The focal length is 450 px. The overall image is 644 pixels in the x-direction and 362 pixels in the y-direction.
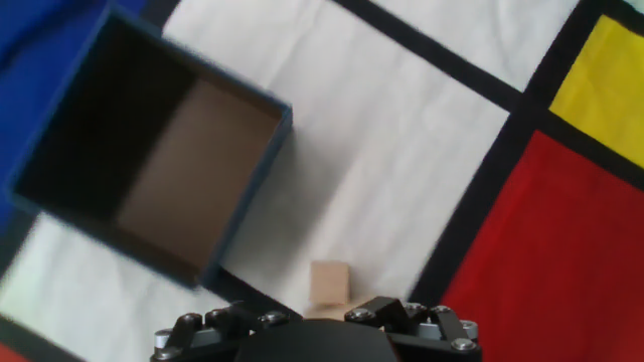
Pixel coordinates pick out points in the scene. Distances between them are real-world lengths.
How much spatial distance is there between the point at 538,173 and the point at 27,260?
1.441ft

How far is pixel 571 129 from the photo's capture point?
0.408 metres

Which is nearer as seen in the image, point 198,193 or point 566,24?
point 198,193

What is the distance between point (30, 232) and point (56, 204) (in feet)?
0.135

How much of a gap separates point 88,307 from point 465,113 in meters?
0.359

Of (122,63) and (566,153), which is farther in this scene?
(566,153)

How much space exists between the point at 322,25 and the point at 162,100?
152 mm

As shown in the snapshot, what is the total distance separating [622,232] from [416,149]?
19.7 cm

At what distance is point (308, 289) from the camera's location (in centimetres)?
38.6

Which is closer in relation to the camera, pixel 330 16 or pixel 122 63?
pixel 122 63

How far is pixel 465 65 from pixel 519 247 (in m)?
0.167

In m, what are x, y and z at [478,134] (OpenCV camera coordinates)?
(0.135, -0.038, 0.403)

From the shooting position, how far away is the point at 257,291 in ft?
1.254

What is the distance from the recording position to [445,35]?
40.7 cm

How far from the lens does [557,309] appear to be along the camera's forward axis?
0.396 meters

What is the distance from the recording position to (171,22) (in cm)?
39.3

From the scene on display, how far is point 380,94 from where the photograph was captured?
0.400 m

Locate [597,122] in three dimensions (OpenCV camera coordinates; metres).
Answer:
(0.244, -0.049, 0.409)

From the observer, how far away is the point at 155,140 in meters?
0.385

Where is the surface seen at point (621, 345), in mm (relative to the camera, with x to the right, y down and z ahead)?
(258, 147, 397)

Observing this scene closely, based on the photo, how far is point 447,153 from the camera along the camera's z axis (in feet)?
1.312
